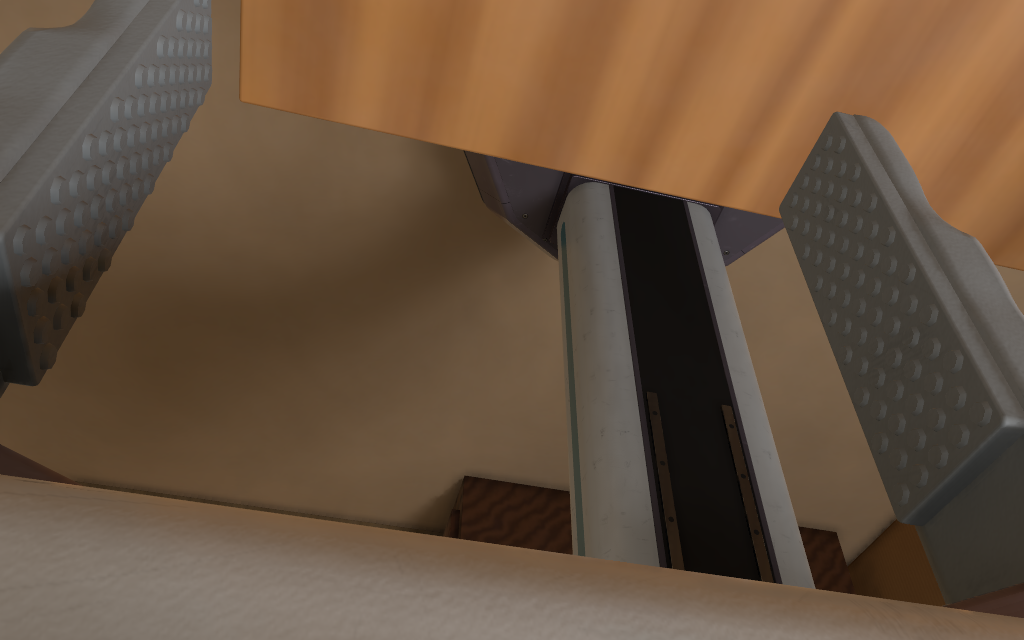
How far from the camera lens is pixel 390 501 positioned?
6.814 ft

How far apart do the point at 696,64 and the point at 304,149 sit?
110.4 cm

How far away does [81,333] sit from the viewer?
5.485 feet

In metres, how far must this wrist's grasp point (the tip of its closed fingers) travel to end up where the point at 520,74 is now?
0.237

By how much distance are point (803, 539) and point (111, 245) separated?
87.90 inches

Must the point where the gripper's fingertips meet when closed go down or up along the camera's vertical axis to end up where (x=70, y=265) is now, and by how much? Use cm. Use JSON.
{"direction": "down", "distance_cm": 3.2}

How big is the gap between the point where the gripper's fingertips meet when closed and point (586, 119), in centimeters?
25.0

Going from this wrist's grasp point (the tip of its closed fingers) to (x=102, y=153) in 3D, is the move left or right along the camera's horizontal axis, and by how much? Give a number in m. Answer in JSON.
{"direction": "left", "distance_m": 0.050}

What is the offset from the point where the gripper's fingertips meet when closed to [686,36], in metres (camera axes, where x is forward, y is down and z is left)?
(0.213, -0.084, -0.073)

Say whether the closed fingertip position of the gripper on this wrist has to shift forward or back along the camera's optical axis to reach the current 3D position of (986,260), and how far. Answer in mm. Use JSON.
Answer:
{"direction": "back", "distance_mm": 26}

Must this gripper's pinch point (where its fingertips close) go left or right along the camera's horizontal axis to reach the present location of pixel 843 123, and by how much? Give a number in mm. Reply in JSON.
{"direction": "right", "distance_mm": 54}

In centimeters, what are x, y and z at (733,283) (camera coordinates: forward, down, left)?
(156.0, -7.0, -42.3)

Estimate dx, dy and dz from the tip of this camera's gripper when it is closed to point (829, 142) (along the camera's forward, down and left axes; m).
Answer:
(0.000, 0.008, -0.052)

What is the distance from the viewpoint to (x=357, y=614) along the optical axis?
4.5 cm

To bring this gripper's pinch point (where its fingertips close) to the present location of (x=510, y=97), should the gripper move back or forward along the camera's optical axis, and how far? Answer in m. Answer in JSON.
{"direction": "forward", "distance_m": 0.234}

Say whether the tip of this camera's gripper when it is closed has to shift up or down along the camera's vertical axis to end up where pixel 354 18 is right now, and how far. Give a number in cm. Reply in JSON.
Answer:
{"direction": "up", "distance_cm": 9.1}

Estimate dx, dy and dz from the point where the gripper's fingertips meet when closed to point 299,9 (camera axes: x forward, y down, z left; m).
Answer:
(0.206, -0.094, 0.093)

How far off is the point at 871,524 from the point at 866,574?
0.152 meters

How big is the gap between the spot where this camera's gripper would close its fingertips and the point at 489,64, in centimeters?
23.5

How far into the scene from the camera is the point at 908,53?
358 mm
